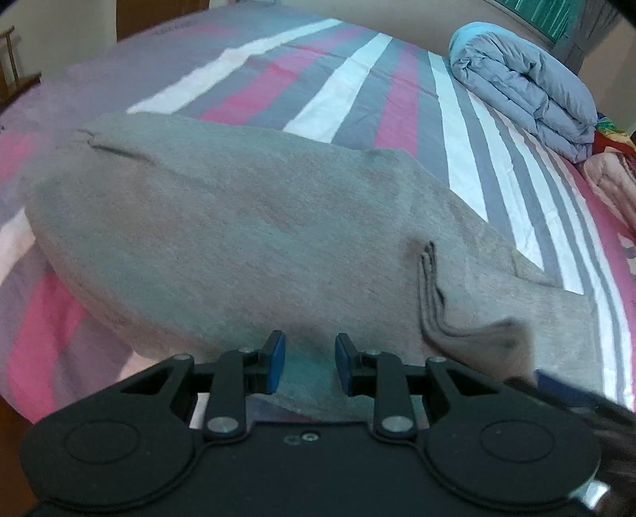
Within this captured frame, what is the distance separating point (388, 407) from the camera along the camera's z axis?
6.7 cm

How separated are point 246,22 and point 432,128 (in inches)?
23.64

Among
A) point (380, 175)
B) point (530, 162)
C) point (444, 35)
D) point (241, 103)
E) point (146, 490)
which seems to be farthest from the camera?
point (444, 35)

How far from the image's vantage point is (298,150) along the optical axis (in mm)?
251

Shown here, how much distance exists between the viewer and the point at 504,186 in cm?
36.1

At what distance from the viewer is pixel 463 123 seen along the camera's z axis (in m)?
0.45

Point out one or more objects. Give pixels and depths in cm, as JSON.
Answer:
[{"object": "folded blue-grey quilt", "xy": [521, 88], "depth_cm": 56.1}, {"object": "bed sheet", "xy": [350, 84], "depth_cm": 41.5}, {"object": "pants", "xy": [433, 302], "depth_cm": 18.3}]

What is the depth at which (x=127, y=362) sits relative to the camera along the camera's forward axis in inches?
5.62

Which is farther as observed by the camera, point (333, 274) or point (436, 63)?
point (436, 63)

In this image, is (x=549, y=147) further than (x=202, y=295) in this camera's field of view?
Yes

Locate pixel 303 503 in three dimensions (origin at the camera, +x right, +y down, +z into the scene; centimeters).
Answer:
(-0.1, 4.0, 3.9)

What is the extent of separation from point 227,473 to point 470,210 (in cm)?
29.7

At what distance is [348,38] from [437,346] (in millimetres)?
820

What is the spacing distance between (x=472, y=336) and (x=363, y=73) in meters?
0.50

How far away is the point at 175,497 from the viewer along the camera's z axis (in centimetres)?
3.7

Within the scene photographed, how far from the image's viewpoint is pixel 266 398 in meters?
0.14

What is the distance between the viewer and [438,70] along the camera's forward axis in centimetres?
64.3

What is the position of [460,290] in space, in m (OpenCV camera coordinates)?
(0.111, 0.015, 0.196)
